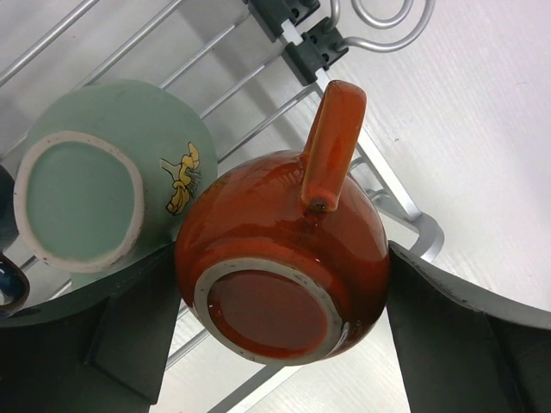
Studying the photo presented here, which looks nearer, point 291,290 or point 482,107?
point 291,290

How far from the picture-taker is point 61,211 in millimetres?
109

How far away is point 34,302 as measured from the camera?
22.4 centimetres

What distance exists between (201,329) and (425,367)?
0.605ft

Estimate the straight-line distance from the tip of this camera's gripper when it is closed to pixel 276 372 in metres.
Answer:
0.058

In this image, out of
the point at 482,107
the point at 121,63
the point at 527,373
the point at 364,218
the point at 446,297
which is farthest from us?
the point at 482,107

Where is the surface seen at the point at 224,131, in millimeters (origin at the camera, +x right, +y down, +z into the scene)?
(-36, -48, 215)

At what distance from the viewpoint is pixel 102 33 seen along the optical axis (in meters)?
0.190

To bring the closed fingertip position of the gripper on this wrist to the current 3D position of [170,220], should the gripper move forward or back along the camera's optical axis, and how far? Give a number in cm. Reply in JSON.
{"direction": "back", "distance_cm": 2.4}

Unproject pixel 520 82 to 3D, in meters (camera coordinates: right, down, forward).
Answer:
(0.172, -0.089, 0.237)

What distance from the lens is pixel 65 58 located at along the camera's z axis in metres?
0.191

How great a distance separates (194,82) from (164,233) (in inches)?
4.61

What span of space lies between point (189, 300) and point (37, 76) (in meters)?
0.171

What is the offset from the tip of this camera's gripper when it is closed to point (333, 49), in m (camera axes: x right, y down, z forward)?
(0.025, -0.095, 0.012)

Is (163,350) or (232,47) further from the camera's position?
(232,47)

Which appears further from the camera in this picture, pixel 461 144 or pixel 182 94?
pixel 461 144

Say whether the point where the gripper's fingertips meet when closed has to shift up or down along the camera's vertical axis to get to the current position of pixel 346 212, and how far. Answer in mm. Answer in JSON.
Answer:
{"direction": "up", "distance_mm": 17}

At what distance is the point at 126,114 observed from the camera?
116 mm

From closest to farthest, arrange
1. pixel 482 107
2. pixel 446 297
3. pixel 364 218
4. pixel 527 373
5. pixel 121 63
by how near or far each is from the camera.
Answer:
pixel 527 373 < pixel 446 297 < pixel 364 218 < pixel 121 63 < pixel 482 107

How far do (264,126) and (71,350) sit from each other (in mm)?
173

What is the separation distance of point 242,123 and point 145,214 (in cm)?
12.0

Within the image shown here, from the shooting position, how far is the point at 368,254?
0.105 meters

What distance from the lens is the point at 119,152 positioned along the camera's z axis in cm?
10.6

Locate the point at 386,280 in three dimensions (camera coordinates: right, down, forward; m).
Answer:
(0.037, 0.025, 0.115)

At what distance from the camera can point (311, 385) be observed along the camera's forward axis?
277mm

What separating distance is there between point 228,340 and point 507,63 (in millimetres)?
257

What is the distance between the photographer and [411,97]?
0.748 ft
